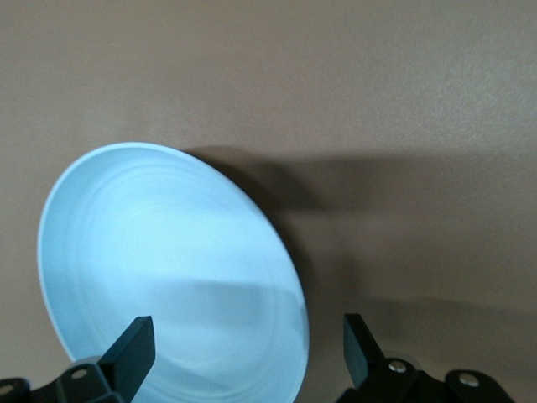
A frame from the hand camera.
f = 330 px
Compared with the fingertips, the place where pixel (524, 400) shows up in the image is lower.
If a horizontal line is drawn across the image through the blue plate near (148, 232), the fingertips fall below it.
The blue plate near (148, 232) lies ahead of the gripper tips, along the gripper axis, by 6.0 cm.
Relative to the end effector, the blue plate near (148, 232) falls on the left.
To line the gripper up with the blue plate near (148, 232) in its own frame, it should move 7.1 cm left and 3.3 cm up.
